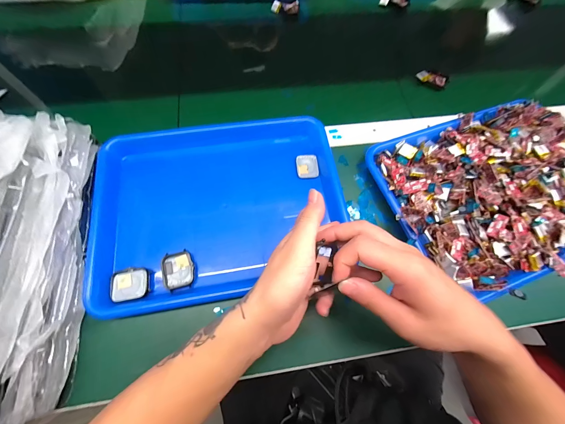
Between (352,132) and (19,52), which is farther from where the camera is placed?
(19,52)

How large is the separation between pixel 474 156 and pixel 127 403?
0.499 metres

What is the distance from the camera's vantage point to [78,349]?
0.282 meters

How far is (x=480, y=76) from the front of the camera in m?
1.051

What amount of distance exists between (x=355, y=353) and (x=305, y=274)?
6.91 inches

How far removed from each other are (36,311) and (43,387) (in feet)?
0.260

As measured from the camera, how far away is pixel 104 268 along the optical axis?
29.9 cm

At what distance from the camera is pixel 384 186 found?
1.125 feet

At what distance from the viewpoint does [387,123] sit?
410mm

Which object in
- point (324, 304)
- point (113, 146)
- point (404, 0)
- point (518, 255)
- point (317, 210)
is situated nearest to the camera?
point (317, 210)

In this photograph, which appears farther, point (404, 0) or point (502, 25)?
point (502, 25)

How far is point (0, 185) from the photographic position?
23.7cm

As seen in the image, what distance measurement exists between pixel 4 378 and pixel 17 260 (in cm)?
10.5

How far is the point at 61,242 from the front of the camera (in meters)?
0.275

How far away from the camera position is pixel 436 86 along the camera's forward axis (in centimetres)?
45.0

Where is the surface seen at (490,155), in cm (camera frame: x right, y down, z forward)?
(30.0, -8.1, 34.7)

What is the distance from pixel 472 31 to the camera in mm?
971

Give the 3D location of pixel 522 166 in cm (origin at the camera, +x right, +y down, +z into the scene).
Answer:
(33.2, -6.3, 33.3)

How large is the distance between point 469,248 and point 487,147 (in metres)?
0.161

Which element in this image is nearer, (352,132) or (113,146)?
(113,146)

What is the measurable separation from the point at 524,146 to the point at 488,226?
149mm

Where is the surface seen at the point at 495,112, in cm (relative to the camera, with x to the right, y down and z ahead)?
(34.6, -16.2, 39.1)

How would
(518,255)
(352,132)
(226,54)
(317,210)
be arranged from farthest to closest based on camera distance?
1. (226,54)
2. (352,132)
3. (518,255)
4. (317,210)
